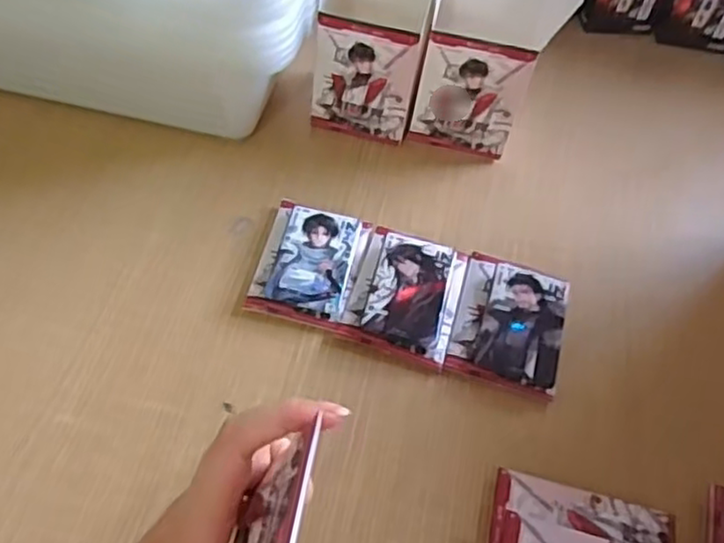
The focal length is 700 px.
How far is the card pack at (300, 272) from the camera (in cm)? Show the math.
Edges: (328, 211), (291, 320)
Real size ≈ 8.3 cm
Size in the image = √((328 - 291)² + (320 - 211)²) = 115 px
Distance from the camera = focal length · real size / size in the image = 700 · 8.3 / 115 = 50.5 cm
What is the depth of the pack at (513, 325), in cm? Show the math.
Edges: (524, 267), (497, 383)
Real size ≈ 8.2 cm
Size in the image = √((524 - 497)² + (383 - 267)²) = 119 px
Distance from the camera = focal length · real size / size in the image = 700 · 8.2 / 119 = 48.2 cm
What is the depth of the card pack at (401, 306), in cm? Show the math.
Edges: (423, 239), (385, 353)
Real size ≈ 8.4 cm
Size in the image = √((423 - 385)² + (353 - 239)²) = 120 px
Distance from the camera = focal length · real size / size in the image = 700 · 8.4 / 120 = 49.0 cm
